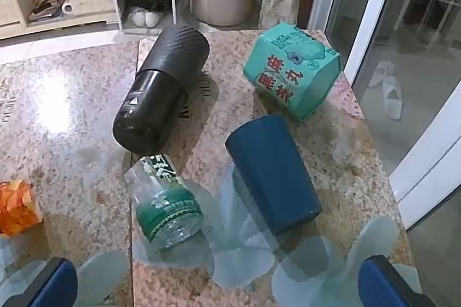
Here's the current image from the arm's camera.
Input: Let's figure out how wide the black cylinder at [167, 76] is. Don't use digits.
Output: Seven centimetres
